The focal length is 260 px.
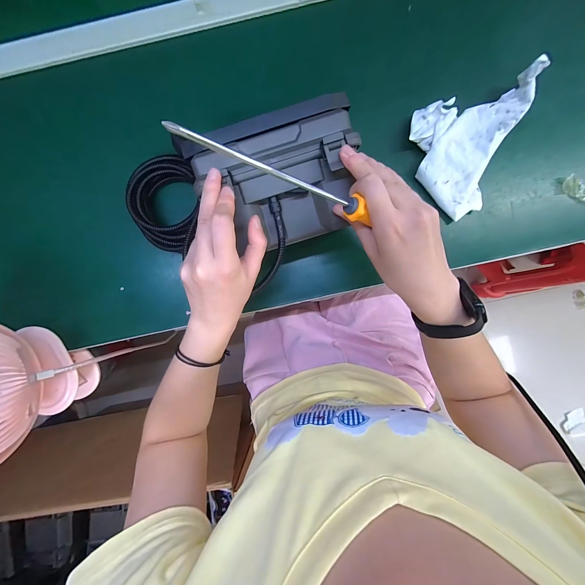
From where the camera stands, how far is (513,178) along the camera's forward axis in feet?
1.173

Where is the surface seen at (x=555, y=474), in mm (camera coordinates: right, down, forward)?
(224, 155, 222)

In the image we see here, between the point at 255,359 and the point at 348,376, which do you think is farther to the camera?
the point at 255,359

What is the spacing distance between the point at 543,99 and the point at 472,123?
0.108 meters

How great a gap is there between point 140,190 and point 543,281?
1.023 m

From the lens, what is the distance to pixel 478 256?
36.8 centimetres

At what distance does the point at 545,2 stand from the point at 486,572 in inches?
24.55

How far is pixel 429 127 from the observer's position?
13.37 inches

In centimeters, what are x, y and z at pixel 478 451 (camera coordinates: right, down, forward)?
(16.2, 13.9, 22.8)

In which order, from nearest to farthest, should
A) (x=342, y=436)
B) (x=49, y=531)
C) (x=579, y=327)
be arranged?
(x=342, y=436)
(x=49, y=531)
(x=579, y=327)

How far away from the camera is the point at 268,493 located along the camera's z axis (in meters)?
0.204

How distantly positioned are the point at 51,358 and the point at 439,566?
490 millimetres

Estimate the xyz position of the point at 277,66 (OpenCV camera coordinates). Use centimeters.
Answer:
(-2.6, -38.5, 44.5)

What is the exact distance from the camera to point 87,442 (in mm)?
700

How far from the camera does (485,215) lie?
36.3cm

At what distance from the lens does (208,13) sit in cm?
36.0

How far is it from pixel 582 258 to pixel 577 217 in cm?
43.3

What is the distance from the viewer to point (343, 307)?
1.630ft

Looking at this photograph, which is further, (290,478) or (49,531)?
(49,531)

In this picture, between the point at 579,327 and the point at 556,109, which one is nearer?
the point at 556,109

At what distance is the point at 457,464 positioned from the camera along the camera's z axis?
0.686 feet

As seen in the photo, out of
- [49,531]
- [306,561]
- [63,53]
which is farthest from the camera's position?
[49,531]

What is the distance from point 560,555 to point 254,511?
0.193 m
